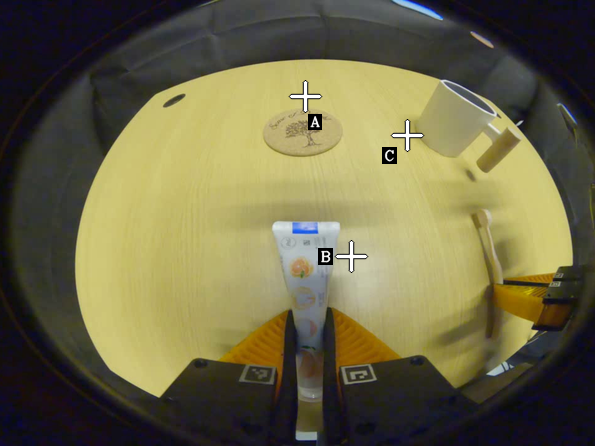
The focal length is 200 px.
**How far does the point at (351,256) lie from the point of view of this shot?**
~17.3 cm

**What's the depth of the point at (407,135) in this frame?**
~22.7 cm

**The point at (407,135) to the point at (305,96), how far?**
~17.8 cm

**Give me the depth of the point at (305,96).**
~26.8 cm

